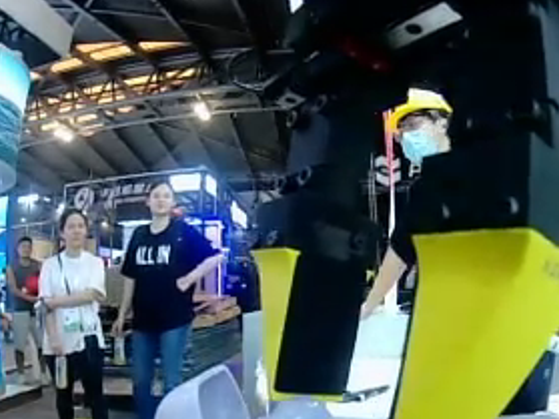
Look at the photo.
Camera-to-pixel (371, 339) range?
about 1.33 metres
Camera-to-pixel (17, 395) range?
about 2.64 metres
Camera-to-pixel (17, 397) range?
about 2.64 metres
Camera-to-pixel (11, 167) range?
about 3.22 metres
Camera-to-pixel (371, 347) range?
about 1.33 metres
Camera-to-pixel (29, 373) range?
about 3.18 metres
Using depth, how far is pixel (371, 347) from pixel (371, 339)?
about 0.03 metres
